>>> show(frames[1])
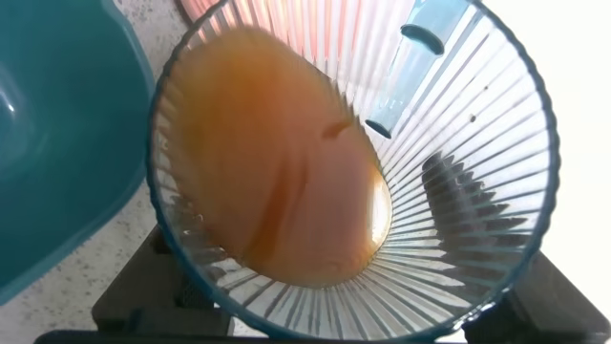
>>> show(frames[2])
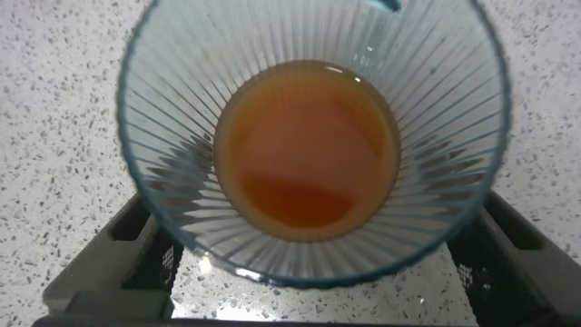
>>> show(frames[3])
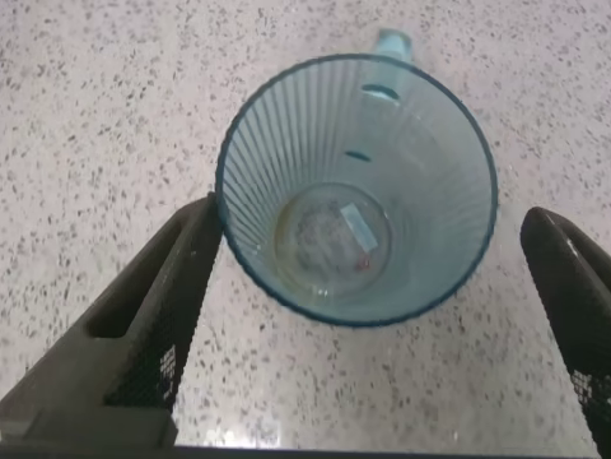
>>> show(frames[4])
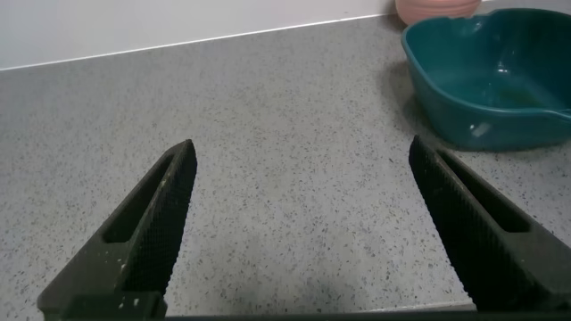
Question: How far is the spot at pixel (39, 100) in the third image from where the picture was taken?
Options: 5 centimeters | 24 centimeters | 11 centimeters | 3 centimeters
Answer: 24 centimeters

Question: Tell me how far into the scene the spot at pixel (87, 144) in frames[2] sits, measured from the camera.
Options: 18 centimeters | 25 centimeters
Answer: 18 centimeters

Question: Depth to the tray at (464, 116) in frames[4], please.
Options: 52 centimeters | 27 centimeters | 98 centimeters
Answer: 27 centimeters

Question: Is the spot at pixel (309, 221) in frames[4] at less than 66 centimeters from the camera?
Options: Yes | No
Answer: Yes

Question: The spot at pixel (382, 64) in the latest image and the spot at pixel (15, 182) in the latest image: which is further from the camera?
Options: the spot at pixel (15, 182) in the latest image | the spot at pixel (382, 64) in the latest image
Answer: the spot at pixel (382, 64) in the latest image

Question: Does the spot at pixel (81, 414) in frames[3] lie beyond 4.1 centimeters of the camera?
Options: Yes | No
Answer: Yes

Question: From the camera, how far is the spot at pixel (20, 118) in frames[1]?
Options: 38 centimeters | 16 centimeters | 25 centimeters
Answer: 16 centimeters

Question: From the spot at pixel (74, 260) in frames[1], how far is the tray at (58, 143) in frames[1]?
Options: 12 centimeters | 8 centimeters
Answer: 8 centimeters

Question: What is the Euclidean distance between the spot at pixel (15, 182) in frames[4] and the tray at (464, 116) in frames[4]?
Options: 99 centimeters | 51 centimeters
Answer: 51 centimeters

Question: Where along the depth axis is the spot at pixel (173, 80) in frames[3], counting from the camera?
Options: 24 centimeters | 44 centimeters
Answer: 24 centimeters

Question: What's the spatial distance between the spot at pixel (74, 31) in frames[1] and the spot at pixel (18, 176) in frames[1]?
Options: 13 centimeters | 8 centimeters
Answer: 8 centimeters

